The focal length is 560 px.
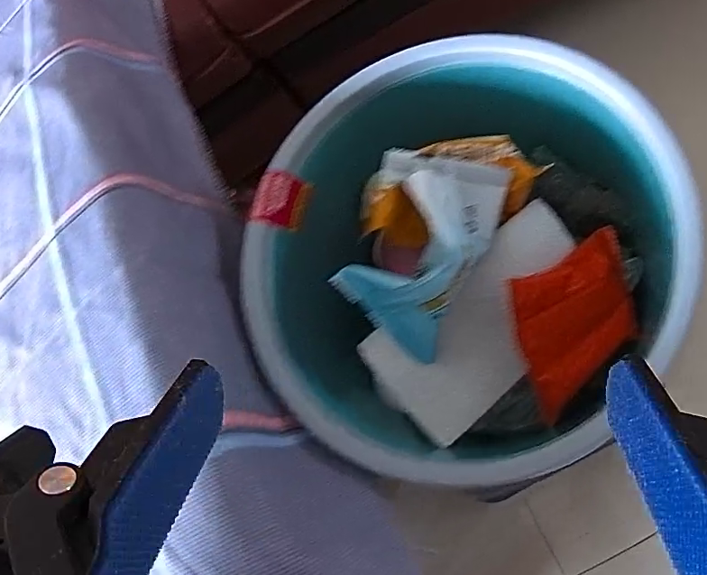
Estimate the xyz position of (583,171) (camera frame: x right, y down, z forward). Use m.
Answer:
(0.139, -0.069, 0.312)

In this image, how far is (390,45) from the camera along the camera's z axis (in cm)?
59.1

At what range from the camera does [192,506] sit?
0.208 m

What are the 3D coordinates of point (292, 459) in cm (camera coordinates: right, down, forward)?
(-2.8, 7.6, 23.6)

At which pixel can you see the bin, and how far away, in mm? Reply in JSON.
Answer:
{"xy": [687, 213], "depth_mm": 214}

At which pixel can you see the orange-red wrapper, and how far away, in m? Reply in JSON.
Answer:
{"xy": [567, 314], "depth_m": 0.273}

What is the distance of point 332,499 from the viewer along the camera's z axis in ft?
0.742

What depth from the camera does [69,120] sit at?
31.1 centimetres

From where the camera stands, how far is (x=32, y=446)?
0.536 ft

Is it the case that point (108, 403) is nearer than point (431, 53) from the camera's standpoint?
Yes

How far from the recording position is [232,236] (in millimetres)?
335

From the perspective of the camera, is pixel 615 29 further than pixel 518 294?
Yes

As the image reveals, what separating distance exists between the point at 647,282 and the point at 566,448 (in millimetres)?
133

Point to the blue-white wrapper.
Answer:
(424, 269)

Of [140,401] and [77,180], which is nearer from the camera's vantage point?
[140,401]

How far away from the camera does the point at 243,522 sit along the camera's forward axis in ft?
0.663

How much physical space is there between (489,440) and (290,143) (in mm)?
201

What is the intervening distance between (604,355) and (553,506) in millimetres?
397

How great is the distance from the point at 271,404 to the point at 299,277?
0.089 meters

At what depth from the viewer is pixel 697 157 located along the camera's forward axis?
612mm
